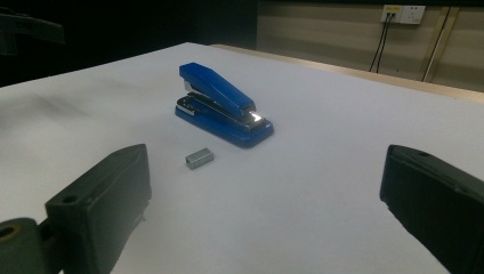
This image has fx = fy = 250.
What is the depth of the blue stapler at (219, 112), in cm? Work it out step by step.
Physical size ≈ 5.7 cm
Edges: (210, 132), (233, 86)
Size in pixels = √((233 − 210)² + (132 − 86)²) = 51 px
Distance from the camera = focal length × physical size ÷ size in pixels = 250 × 5.7 ÷ 51 = 27.9 cm
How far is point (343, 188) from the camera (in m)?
0.201
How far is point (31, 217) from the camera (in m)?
0.190
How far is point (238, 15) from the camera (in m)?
1.378
